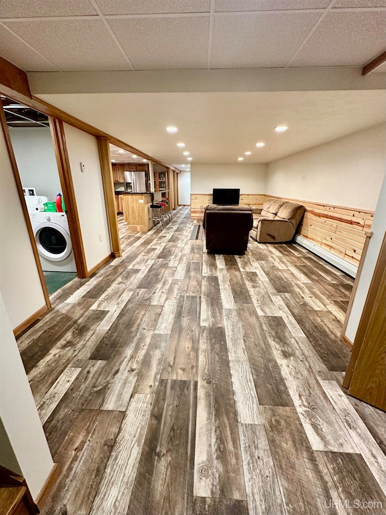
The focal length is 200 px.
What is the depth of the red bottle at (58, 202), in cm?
311.3
